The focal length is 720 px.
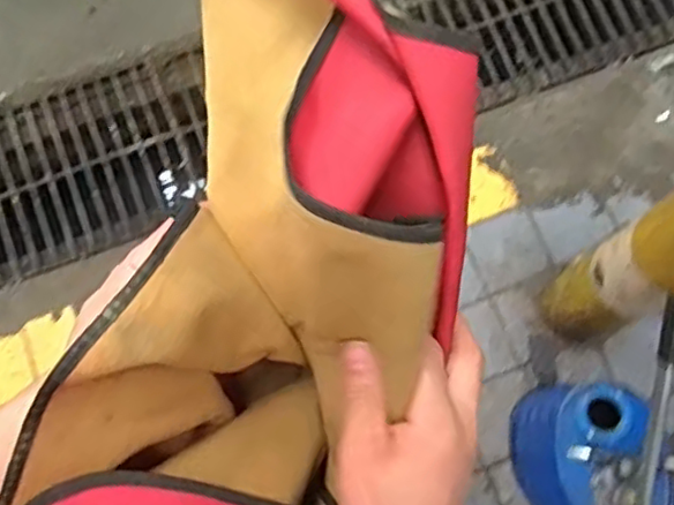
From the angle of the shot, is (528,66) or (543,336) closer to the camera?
(543,336)

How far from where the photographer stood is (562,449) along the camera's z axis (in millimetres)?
1156

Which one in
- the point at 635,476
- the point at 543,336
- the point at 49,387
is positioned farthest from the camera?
the point at 543,336

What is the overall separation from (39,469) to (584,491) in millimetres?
943

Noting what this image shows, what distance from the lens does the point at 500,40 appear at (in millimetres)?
1721

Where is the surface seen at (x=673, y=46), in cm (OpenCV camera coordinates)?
(76.7, -47.0, 165.2)

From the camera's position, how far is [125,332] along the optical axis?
360 mm

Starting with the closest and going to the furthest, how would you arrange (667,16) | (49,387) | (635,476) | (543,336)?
(49,387) < (635,476) < (543,336) < (667,16)

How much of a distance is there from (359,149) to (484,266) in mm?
1183

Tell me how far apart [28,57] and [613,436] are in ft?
5.18

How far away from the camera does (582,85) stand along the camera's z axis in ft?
5.46

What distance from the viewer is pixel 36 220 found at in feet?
5.65

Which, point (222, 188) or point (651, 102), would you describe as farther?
point (651, 102)

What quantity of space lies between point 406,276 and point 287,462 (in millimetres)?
192

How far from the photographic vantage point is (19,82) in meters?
1.80

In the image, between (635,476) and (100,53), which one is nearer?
(635,476)

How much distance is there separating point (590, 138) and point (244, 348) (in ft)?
4.49

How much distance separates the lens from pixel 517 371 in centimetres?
150.0

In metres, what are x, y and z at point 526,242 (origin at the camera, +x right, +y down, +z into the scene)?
(0.400, -0.021, 1.526)

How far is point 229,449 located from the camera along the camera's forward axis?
47.0cm

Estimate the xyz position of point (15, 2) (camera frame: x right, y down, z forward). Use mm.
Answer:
(-816, -634, 1838)

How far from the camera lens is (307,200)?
344mm

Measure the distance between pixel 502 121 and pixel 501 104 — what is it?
0.05 metres
